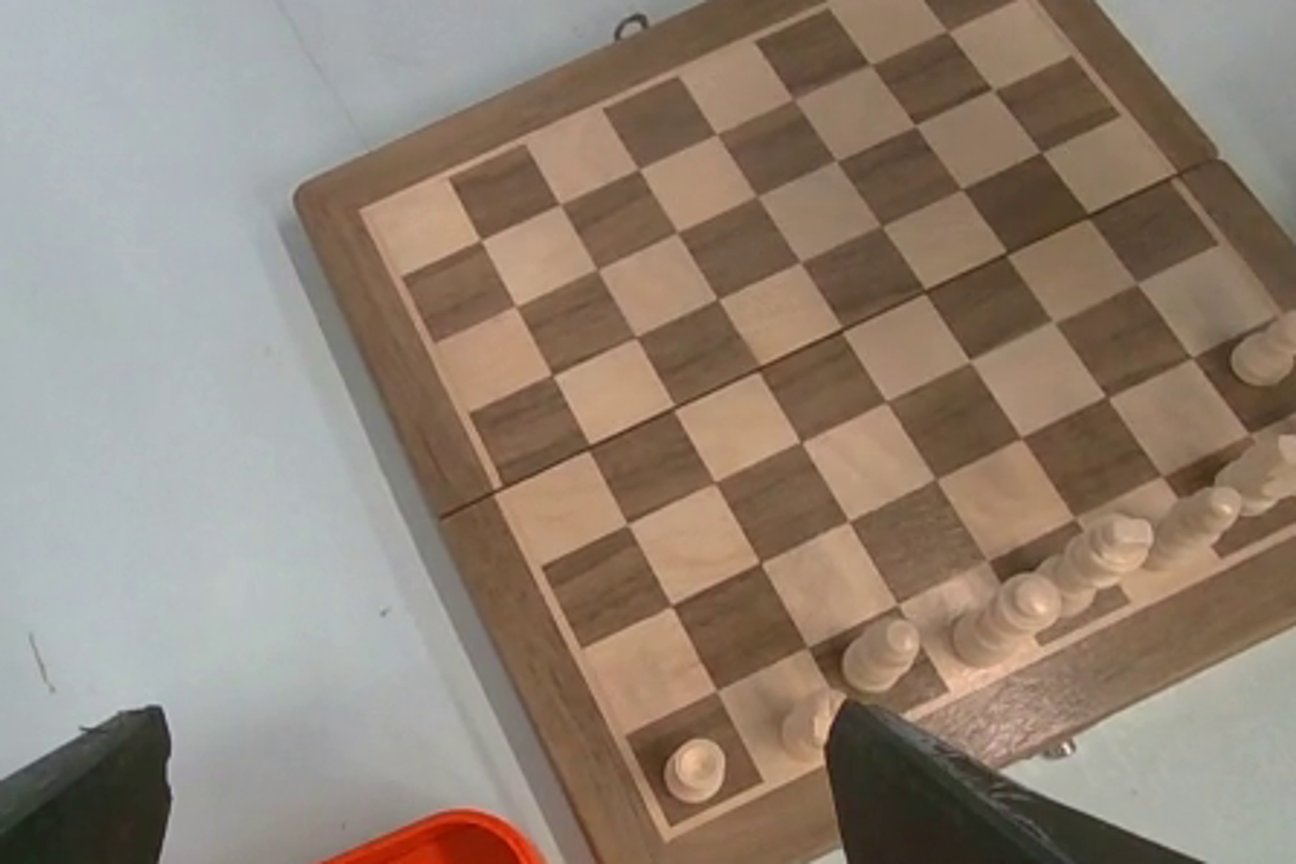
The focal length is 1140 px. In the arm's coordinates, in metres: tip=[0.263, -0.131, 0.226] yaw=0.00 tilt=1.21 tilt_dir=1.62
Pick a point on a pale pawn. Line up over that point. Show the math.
Pale pawn: pixel (1271, 352)
Spot straight below the gripper: (587, 848)
Offset right in the image ≈ 0.212 m
Offset up in the image ≈ 0.142 m
Image right, in the arm's axes = (cos(yaw), sin(yaw)) = (cos(0.00), sin(0.00)) = (1.000, 0.000)
Image up, in the arm's axes = (-sin(yaw), cos(yaw)) = (0.000, 1.000)
Move = offset right × image right + offset up × image up = 0.212 × (1.000, 0.000) + 0.142 × (0.000, 1.000) = (0.212, 0.142) m
Target = tip + move = (0.263, -0.131) + (0.212, 0.142) = (0.475, 0.011) m
Length of the move = √(0.212² + 0.142²) = 0.255 m
Lined up already (within 0.02 m)? 0.255 ≥ 0.02, so no
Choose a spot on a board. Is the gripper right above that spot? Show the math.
Board: pixel (775, 323)
Spot straight below the gripper: (587, 848)
Offset right in the image ≈ 0.066 m
Offset up in the image ≈ 0.167 m
Image right, in the arm's axes = (cos(yaw), sin(yaw)) = (cos(0.00), sin(0.00)) = (1.000, 0.000)
Image up, in the arm's axes = (-sin(yaw), cos(yaw)) = (0.000, 1.000)
Move = offset right × image right + offset up × image up = 0.066 × (1.000, 0.000) + 0.167 × (0.000, 1.000) = (0.066, 0.167) m
Target = tip + move = (0.263, -0.131) + (0.066, 0.167) = (0.329, 0.036) m
Length of the move = √(0.066² + 0.167²) = 0.180 m
Lined up (within 0.02 m)? 0.180 ≥ 0.02, so no
